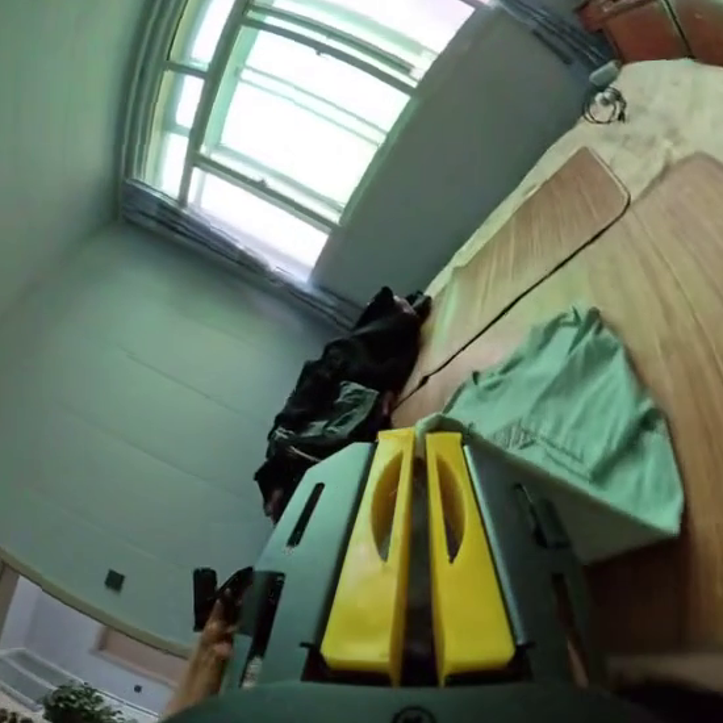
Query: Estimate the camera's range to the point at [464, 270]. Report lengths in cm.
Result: Roughly 148.1 cm.
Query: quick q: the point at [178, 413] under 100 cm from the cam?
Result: No.
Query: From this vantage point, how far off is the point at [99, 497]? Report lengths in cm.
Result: Roughly 196.2 cm.
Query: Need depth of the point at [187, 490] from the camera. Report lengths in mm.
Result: Roughly 2212 mm.
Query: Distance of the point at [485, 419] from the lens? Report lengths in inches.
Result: Roughly 26.7 in.
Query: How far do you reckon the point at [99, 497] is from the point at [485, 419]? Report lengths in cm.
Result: Roughly 244.4 cm.
